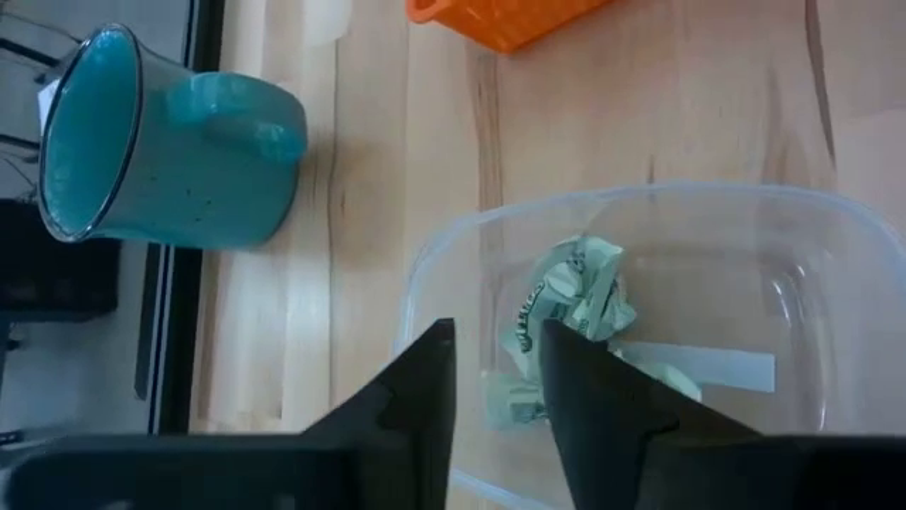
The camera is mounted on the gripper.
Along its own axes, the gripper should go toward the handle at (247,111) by 11.0 centimetres left and 4.8 centimetres up.
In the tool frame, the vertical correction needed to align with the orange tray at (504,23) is 8.3 centimetres up.
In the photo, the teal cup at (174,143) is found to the left of the gripper.
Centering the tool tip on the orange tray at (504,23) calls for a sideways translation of 0.9 centimetres right.
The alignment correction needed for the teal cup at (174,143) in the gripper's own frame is 14.5 centimetres left and 3.3 centimetres up.
